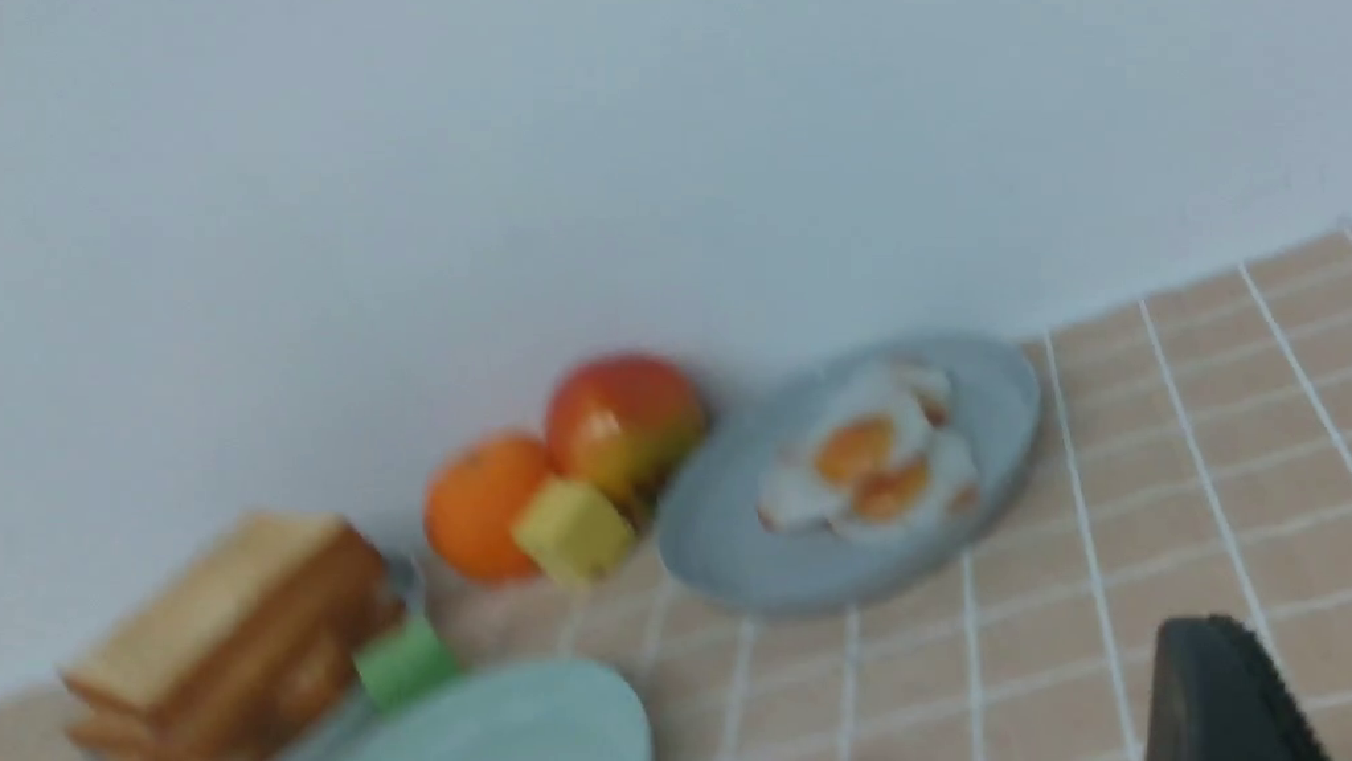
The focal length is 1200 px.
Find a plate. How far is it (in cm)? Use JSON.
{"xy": [761, 572], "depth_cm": 51.9}
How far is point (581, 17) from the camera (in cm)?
53.6
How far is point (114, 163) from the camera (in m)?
0.582
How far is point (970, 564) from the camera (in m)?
0.466
